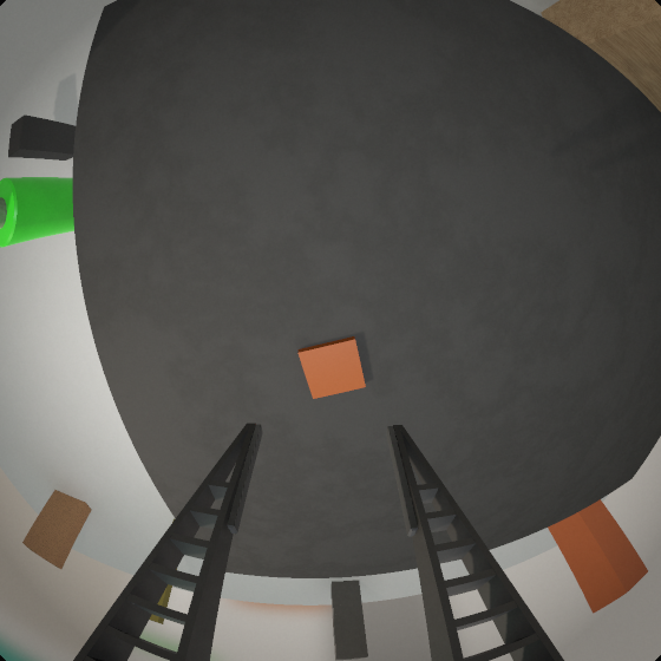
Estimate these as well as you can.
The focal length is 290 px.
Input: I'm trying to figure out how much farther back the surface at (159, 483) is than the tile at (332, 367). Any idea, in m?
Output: 0.08
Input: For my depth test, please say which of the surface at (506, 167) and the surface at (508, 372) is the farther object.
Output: surface at (508, 372)
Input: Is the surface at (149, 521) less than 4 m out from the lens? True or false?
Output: True.
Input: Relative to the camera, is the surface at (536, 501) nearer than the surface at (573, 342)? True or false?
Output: False.
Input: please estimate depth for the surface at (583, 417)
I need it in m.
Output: 0.35
